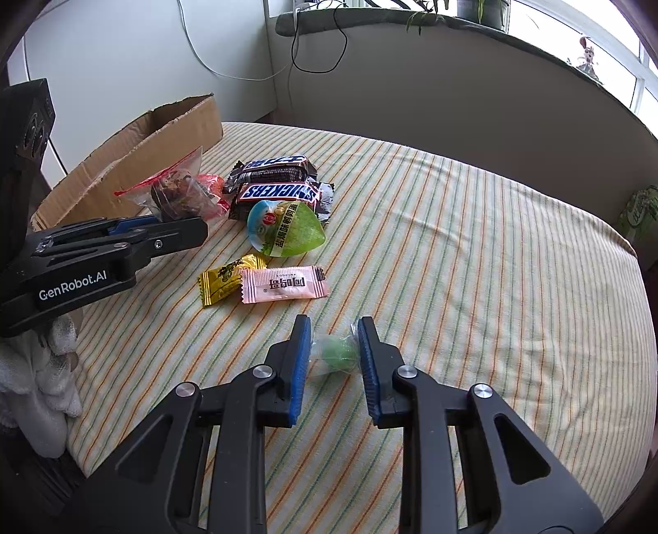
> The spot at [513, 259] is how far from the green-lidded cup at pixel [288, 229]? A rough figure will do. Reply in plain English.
distance from the green-lidded cup at pixel [288, 229] to the spot at [513, 259] is roughly 163 mm
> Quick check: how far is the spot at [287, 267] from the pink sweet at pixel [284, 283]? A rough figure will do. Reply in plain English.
From the spot at [287, 267] to the pink sweet at pixel [284, 283] it is 19 mm.
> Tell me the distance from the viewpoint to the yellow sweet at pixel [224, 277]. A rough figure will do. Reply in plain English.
The camera sees the yellow sweet at pixel [224, 277] at a depth of 145 mm.
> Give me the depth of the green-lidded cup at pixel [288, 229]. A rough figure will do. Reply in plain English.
From the viewpoint of this photo, the green-lidded cup at pixel [288, 229] is 159 mm away.
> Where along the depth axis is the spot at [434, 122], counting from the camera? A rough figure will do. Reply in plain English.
From the lens, the spot at [434, 122] is about 513 mm away.
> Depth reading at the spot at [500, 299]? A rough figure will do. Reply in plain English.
The range from the camera to the spot at [500, 299] is 136 mm.
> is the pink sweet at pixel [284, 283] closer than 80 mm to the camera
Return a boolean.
false
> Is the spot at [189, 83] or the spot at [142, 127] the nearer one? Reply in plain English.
Looking at the spot at [189, 83] and the spot at [142, 127], the camera sits closer to the spot at [142, 127].
